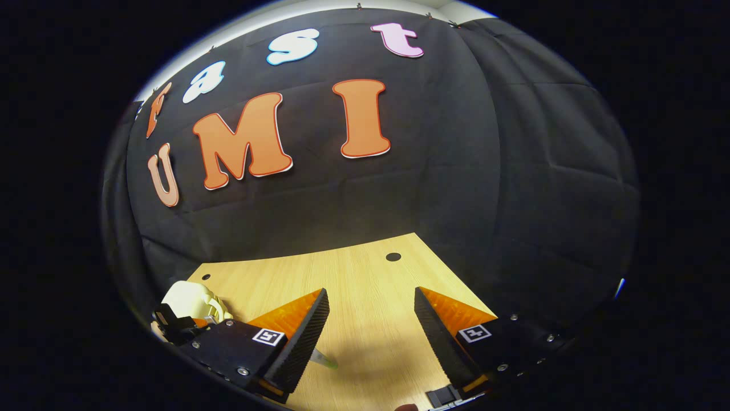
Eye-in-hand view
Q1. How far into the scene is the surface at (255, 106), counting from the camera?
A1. 0.401m

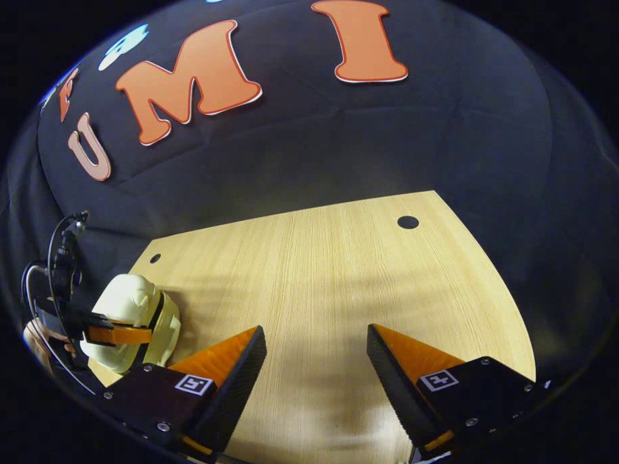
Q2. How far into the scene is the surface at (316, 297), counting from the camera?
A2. 0.397m

